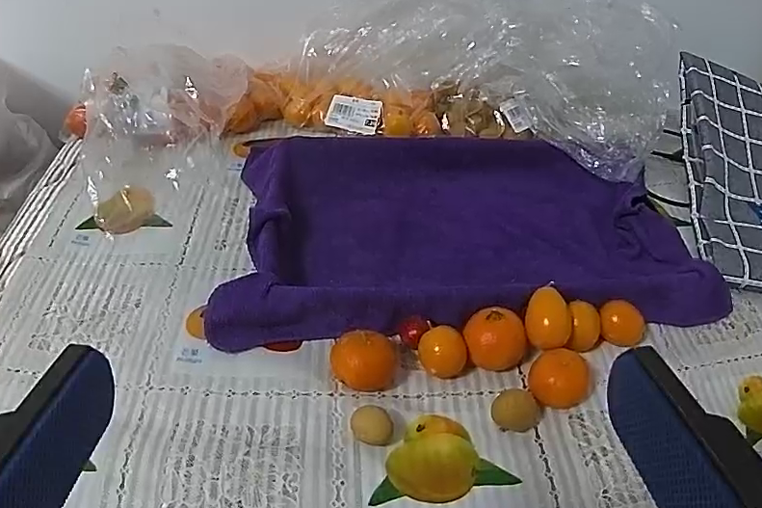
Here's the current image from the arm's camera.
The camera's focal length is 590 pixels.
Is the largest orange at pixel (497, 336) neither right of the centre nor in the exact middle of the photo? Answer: no
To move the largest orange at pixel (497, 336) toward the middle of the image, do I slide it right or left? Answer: left
